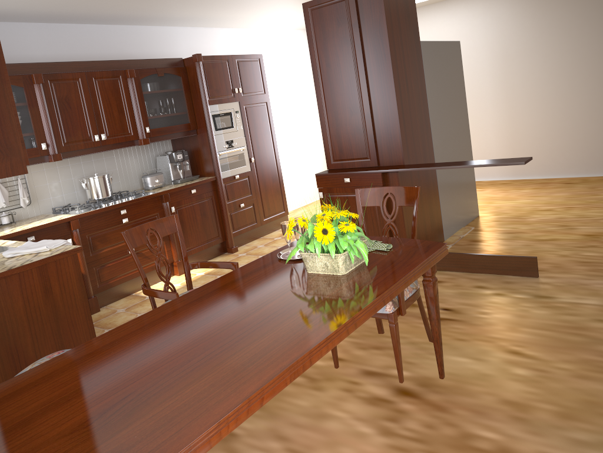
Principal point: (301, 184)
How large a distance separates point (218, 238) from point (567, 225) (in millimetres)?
3276

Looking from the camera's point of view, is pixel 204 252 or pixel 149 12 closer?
pixel 149 12

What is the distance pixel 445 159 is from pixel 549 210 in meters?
1.28

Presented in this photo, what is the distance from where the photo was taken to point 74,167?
476 centimetres

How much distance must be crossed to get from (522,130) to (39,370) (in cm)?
644

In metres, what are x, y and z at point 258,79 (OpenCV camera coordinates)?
(-0.49, -1.18, 5.89)

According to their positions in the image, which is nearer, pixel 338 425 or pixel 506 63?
pixel 338 425

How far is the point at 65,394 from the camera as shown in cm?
132

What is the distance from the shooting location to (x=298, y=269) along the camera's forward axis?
2.02 metres

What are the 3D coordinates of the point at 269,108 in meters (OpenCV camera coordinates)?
(-0.36, -0.89, 6.03)

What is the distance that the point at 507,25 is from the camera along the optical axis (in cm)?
653

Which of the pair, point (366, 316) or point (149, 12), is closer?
point (366, 316)

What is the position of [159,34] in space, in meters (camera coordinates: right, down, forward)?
(-1.51, -1.60, 5.55)

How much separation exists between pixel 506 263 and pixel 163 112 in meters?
3.32

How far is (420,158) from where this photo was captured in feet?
14.1

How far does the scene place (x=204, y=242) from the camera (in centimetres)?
520

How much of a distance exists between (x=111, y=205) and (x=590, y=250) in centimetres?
378

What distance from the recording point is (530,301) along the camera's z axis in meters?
3.17

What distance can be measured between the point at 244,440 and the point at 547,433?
4.05 feet

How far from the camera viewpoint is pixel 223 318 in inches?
65.0

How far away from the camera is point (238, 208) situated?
5574 millimetres

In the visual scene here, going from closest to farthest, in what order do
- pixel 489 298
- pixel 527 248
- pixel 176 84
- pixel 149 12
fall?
pixel 489 298
pixel 527 248
pixel 149 12
pixel 176 84

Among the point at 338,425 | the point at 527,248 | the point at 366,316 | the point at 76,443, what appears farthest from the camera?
the point at 527,248
